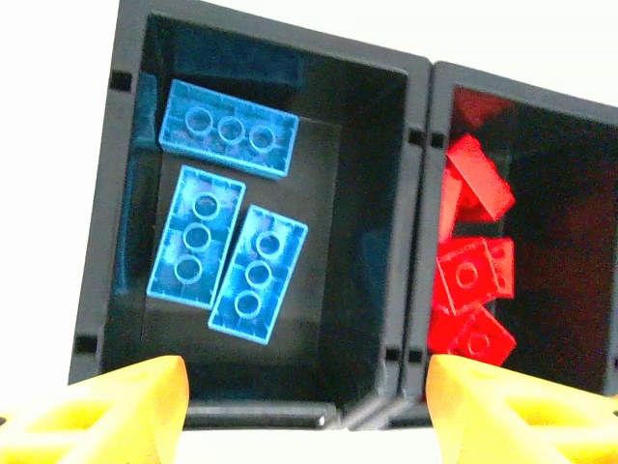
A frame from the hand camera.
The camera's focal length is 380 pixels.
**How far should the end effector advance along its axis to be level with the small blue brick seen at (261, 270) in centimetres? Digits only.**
9.7

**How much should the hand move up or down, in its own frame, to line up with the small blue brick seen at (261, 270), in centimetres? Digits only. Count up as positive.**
-2.9

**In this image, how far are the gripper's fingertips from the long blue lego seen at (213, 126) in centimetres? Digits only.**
14.0

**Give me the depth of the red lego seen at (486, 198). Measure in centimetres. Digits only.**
21.3

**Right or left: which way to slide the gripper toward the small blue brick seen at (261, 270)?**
left

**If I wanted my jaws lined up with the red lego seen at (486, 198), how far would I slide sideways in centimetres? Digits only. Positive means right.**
+10.3

